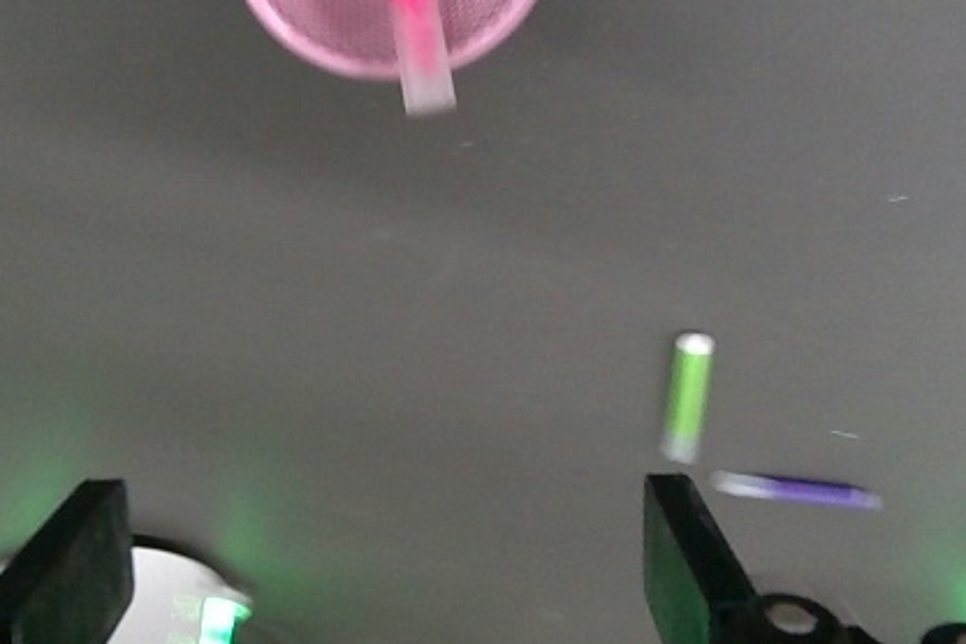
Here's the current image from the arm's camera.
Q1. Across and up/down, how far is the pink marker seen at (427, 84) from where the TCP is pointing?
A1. Right 4 millimetres, then up 87 millimetres.

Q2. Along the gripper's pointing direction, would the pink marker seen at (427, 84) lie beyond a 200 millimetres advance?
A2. Nope.

